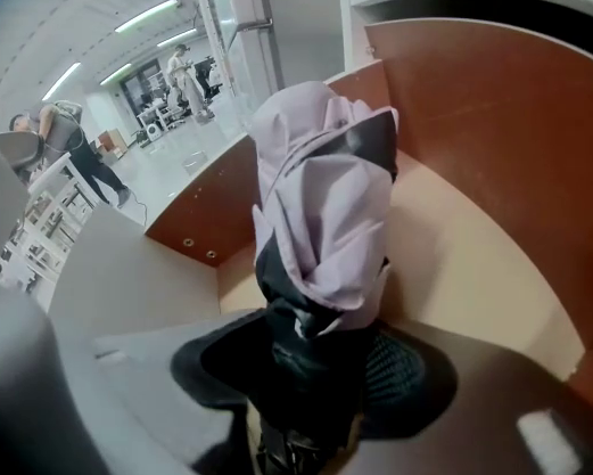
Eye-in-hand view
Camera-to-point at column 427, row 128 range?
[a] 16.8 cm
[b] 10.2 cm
[b]
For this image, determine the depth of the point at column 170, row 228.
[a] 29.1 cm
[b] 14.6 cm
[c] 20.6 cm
[b]
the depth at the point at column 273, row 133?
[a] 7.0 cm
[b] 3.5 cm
[a]
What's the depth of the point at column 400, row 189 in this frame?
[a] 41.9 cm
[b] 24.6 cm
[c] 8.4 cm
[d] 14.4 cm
[d]
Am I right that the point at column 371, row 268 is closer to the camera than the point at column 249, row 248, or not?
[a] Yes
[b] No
[a]
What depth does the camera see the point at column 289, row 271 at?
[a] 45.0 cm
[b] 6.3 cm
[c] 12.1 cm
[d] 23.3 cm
[b]
